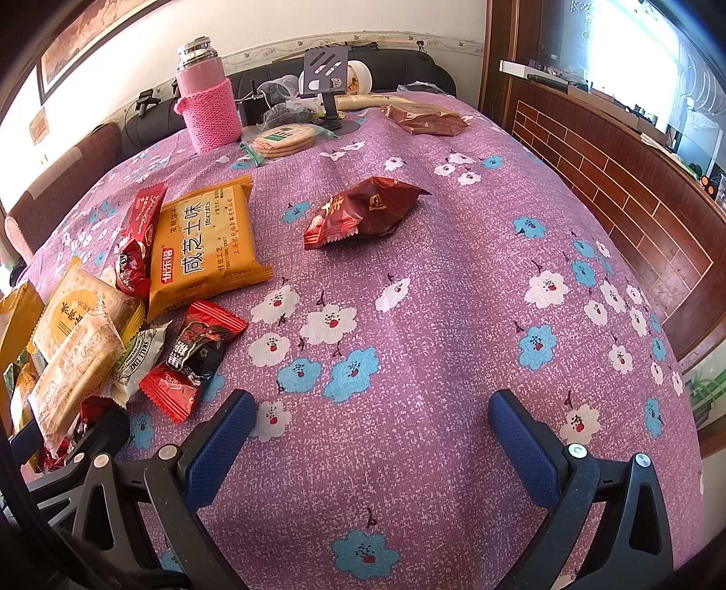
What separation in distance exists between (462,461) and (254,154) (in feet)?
1.09

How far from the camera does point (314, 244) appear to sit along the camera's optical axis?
16.1cm

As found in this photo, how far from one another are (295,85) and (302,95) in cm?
18.1

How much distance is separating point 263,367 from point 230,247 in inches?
2.82

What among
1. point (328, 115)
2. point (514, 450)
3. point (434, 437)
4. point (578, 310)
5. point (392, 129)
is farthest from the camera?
point (328, 115)

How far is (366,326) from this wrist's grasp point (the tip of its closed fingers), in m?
0.03

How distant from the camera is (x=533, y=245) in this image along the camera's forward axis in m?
0.15

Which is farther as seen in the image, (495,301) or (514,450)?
(495,301)

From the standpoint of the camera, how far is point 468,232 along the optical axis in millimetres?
164

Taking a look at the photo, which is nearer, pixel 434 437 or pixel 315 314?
pixel 434 437

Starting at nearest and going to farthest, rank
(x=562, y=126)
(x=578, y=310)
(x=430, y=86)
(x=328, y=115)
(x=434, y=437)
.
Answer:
(x=434, y=437) → (x=578, y=310) → (x=328, y=115) → (x=562, y=126) → (x=430, y=86)

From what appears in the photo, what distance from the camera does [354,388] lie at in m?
0.11

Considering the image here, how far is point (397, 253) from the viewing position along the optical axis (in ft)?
0.52

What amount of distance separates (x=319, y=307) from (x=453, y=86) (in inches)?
61.86

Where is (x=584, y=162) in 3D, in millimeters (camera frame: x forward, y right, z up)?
(556, 636, 444)

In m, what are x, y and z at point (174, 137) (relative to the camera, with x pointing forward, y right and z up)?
(0.417, -0.439, 0.391)

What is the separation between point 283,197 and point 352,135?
157mm

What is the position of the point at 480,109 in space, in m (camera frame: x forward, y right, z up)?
(1.141, 0.600, 1.106)

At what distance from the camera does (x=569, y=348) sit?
110mm

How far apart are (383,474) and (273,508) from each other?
46mm

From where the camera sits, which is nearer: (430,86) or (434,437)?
(434,437)

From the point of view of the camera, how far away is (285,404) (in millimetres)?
111

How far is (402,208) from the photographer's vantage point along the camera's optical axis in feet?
0.54

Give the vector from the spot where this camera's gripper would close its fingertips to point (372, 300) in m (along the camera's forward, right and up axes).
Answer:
(0.011, 0.000, 0.042)

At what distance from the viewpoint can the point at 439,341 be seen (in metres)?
0.12

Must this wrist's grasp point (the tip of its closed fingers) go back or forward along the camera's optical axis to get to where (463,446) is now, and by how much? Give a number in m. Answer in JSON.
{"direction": "back", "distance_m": 0.035}

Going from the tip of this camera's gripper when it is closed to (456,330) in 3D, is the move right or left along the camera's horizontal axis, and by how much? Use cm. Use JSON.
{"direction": "right", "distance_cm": 3.9}
